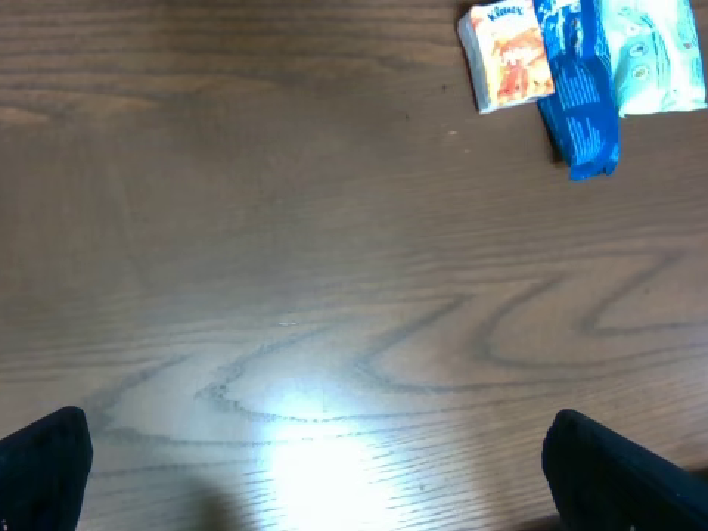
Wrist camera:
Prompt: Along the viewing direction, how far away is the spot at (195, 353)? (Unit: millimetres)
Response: 343 millimetres

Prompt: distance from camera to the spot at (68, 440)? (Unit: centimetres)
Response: 8.5 centimetres

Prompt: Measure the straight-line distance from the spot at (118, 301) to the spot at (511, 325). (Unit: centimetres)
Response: 30.5 centimetres

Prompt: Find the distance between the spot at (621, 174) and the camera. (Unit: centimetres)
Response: 42.2 centimetres

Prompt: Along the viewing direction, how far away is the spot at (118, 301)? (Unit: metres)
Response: 0.328 metres

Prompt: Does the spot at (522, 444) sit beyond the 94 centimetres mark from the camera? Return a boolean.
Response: false

